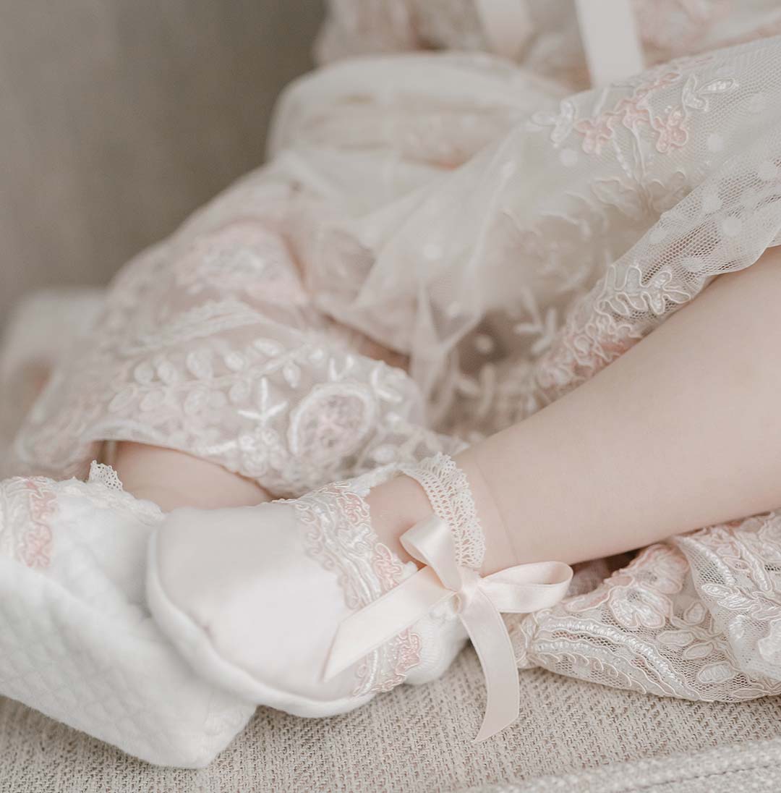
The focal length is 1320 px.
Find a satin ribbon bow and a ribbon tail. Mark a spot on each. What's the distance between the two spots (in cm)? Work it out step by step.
Satin ribbon bow: pixel (468, 608), depth ≈ 40.5 cm
Ribbon tail: pixel (494, 663), depth ≈ 40.6 cm
Difference across the image ≈ 1.9 cm
Depth difference = 40.6 − 40.5 = 0.1 cm
Straight-line distance = √(difference across the image² + depth difference²) = √(1.9² + 0.1²) = 1.9 cm
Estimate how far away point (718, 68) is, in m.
0.434
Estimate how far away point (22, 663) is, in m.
0.383
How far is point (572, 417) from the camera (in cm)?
41.2
